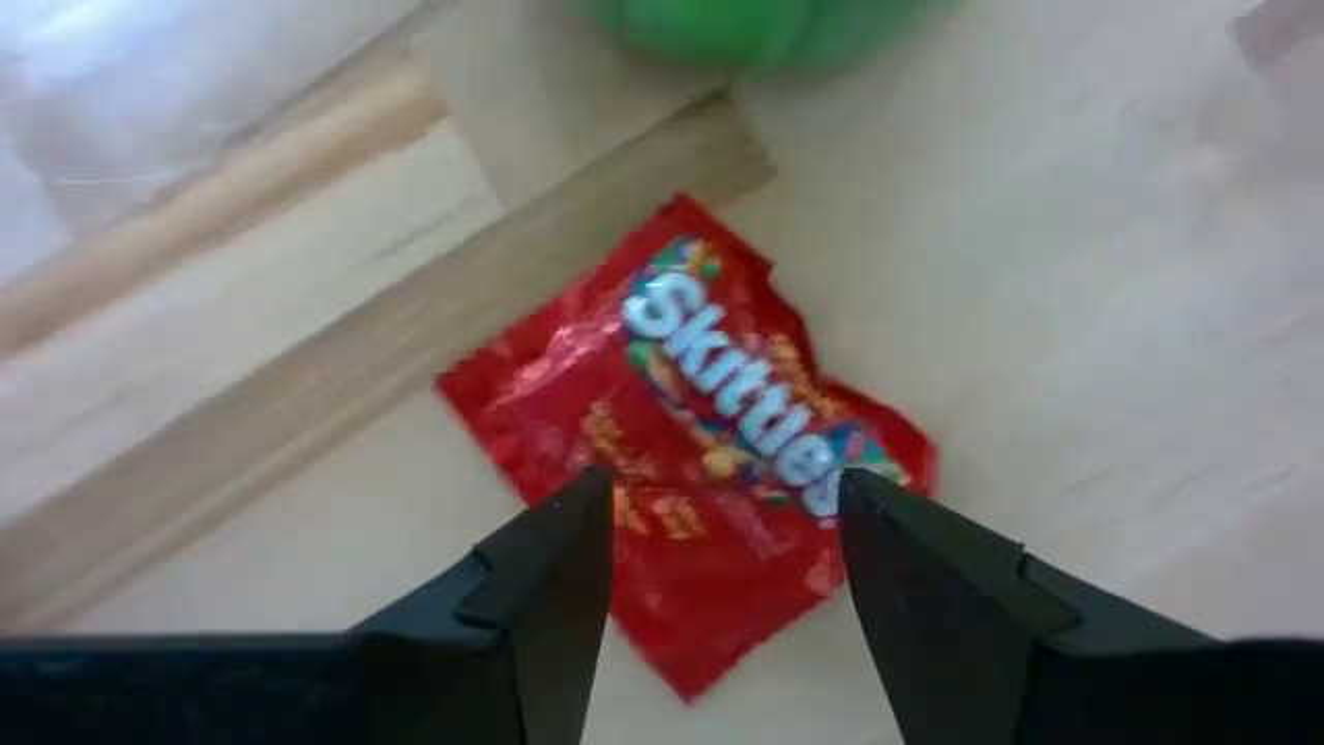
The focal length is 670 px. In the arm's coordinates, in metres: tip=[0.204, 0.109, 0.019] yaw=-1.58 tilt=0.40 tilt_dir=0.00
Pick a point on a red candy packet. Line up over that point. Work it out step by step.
Red candy packet: pixel (654, 381)
Spot straight below the gripper: (721, 483)
Error right in the picture ~ -0.013 m
Error up in the picture ~ 0.020 m
Picture right, in the arm's axes = (cos(yaw), sin(yaw)) = (cos(-1.58), sin(-1.58)) = (-0.009, -1.000)
Picture up, in the arm's axes = (-sin(yaw), cos(yaw)) = (1.000, -0.009)
Move = error right * picture right + error up * picture up = -0.013 * (-0.009, -1.000) + 0.020 * (1.000, -0.009) = (0.020, 0.013) m
Target = tip + move = (0.204, 0.109) + (0.020, 0.013) = (0.224, 0.122) m
Distance to move = sqrt(0.020**2 + 0.013**2) = 0.024 m
Lined up before the move (within 0.02 m)? 0.024 >= 0.02, so no
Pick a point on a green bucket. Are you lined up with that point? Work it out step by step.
Green bucket: pixel (700, 32)
Spot straight below the gripper: (721, 483)
Error right in the picture ~ -0.005 m
Error up in the picture ~ 0.080 m
Picture right, in the arm's axes = (cos(yaw), sin(yaw)) = (cos(-1.58), sin(-1.58)) = (-0.009, -1.000)
Picture up, in the arm's axes = (-sin(yaw), cos(yaw)) = (1.000, -0.009)
Move = error right * picture right + error up * picture up = -0.005 * (-0.009, -1.000) + 0.080 * (1.000, -0.009) = (0.080, 0.004) m
Target = tip + move = (0.204, 0.109) + (0.080, 0.004) = (0.284, 0.113) m
Distance to move = sqrt(0.080**2 + 0.004**2) = 0.080 m
Lined up (within 0.02 m)? 0.080 >= 0.02, so no
